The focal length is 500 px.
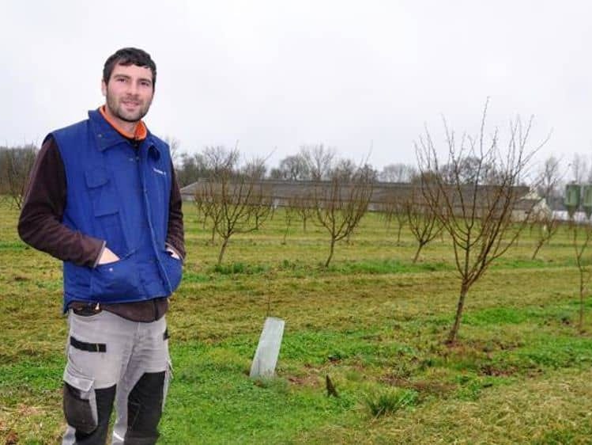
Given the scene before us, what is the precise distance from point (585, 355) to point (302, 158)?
2888 inches

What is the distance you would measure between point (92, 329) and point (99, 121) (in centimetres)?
84

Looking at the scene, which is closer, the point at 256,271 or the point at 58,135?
the point at 58,135

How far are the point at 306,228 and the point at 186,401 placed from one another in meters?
24.2

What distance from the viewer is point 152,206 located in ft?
7.16

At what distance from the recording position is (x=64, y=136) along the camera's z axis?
203cm

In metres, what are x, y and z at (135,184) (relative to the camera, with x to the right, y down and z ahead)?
(-0.66, -0.16, 2.14)

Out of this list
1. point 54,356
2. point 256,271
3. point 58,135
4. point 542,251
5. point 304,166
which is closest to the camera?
point 58,135

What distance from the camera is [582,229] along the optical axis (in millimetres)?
36127

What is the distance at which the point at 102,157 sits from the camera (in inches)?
81.7

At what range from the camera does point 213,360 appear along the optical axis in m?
5.15

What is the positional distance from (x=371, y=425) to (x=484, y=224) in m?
3.55

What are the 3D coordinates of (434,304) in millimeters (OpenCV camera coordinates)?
(2661, 1573, 9441)

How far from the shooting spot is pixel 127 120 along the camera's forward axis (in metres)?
2.12

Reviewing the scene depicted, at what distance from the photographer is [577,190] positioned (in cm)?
4625

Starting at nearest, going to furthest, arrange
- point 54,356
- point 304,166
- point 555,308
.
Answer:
point 54,356
point 555,308
point 304,166

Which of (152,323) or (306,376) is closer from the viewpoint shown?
(152,323)

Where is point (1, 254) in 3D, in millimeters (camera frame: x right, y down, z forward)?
(-7085, 775, 12642)

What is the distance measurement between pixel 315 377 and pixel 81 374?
10.5 ft

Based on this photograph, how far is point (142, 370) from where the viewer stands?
2.26 m

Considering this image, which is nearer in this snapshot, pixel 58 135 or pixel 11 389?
pixel 58 135

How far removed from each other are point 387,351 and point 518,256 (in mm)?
15156

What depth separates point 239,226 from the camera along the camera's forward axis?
2197 centimetres
